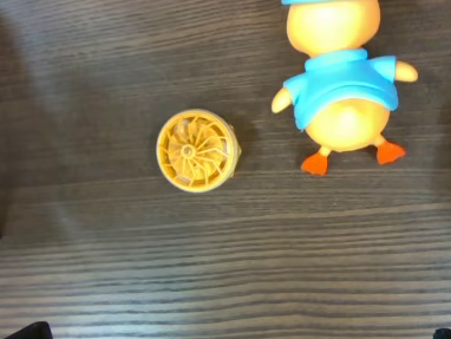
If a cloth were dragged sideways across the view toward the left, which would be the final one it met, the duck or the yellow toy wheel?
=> The yellow toy wheel.
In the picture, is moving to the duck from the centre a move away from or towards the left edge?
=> Away from.
